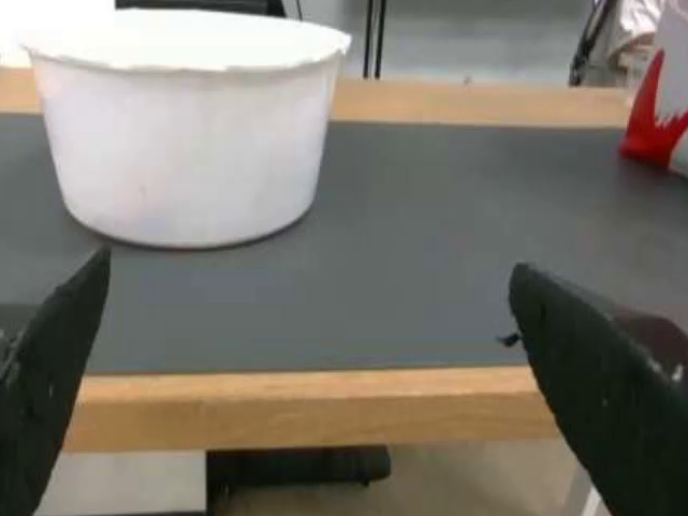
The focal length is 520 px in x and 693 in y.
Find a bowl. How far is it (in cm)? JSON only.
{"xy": [183, 144], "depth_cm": 30.5}
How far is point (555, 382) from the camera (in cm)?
10.7
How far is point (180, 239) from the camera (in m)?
0.34
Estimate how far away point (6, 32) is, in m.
0.80
